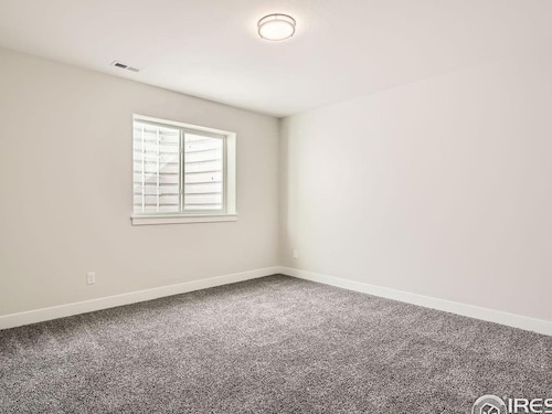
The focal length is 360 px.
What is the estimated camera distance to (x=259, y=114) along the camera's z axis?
16.9 feet

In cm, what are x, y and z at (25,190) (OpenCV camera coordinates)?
(-219, -14, 300)

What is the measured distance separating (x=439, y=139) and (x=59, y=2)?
3.48 metres

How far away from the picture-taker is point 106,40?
2.82 m

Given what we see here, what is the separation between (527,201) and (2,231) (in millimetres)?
4469

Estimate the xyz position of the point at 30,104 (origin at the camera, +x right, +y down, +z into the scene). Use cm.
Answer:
(-217, -90, 304)

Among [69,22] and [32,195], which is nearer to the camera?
[69,22]

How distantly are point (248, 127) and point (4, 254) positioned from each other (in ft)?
10.6

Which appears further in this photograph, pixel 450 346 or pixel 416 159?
pixel 416 159

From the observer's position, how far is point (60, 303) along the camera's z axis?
3.21 m

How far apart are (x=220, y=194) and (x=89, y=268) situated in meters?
1.97

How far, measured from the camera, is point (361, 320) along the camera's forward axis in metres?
3.31

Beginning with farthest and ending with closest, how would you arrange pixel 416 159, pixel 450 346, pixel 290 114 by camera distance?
pixel 290 114 > pixel 416 159 > pixel 450 346

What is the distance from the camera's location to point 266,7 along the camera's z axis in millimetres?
2408

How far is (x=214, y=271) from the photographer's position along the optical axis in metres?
4.55

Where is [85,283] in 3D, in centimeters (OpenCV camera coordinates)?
(-187, 75, 337)

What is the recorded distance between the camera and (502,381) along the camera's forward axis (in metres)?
2.20

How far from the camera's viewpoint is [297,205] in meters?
5.16

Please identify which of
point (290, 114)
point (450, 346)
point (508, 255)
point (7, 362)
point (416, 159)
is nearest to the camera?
point (7, 362)

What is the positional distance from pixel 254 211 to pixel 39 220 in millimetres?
2701

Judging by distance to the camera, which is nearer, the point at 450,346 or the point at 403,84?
the point at 450,346

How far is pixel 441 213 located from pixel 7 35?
13.7ft

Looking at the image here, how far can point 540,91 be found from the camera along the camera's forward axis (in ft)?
10.3
